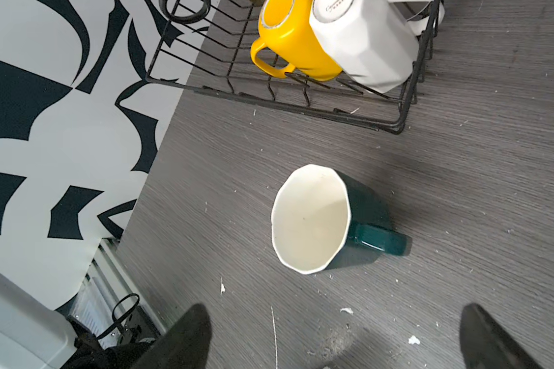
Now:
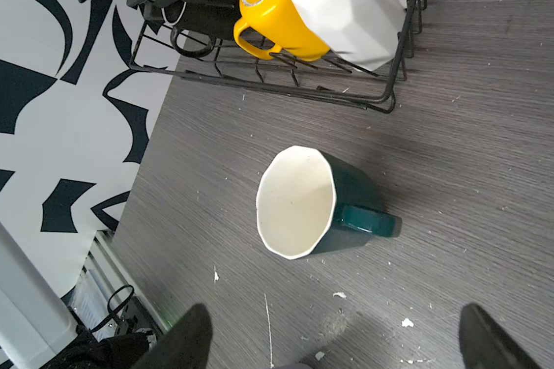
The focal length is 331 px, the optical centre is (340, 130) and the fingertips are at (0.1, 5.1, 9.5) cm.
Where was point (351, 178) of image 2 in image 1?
[363, 196]
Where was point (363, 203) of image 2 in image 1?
[374, 222]
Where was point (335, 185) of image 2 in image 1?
[350, 203]
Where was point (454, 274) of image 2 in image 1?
[460, 293]
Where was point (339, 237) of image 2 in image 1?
[349, 253]
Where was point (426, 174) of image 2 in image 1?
[434, 195]
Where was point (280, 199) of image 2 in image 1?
[294, 215]
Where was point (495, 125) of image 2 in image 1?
[501, 150]
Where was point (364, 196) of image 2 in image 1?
[376, 215]
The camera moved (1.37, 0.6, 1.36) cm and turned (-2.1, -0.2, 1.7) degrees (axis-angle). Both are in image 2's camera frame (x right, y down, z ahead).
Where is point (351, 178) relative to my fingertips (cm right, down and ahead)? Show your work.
In image 1: (363, 196)
Lens distortion: small
Without the rotation = (363, 196) rotated by (2.1, 0.2, -1.7) degrees = (366, 183)
Disparity in x = 366 - 351 = 15 px
Pixels from centre = 366 - 340 = 26 px
Depth = (focal length × move right - pixels from centre × move ahead) / disparity = (331 × 1.37 - 26 × 1.36) / 15 = (453.47 - 35.36) / 15 = 418.11 / 15 = 27.9 cm
Right of the camera ≈ 1.0 cm
Down from the camera ≈ 3.8 cm
Offset = (right, down, depth) - fingertips = (1.0, 3.8, 27.9) - (0.1, 5.1, 9.5) = (0.9, -1.3, 18.4) cm
If I closed now, would that point be between the fingertips? no
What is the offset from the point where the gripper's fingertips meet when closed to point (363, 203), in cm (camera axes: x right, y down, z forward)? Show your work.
In image 1: (374, 222)
Lens distortion: small
Without the rotation = (374, 222) rotated by (2.1, 0.2, -1.7) degrees = (377, 208)
Disparity in x = 377 - 363 = 14 px
Pixels from centre = 377 - 340 = 37 px
Depth = (focal length × move right - pixels from centre × move ahead) / disparity = (331 × 1.37 - 37 × 1.36) / 14 = (453.47 - 50.32) / 14 = 403.15 / 14 = 28.8 cm
Right of the camera ≈ 2.0 cm
Down from the camera ≈ 6.0 cm
Offset = (right, down, depth) - fingertips = (2.0, 6.0, 28.8) - (0.1, 5.1, 9.5) = (1.9, 0.9, 19.3) cm
If I closed now, would that point be between the fingertips? no
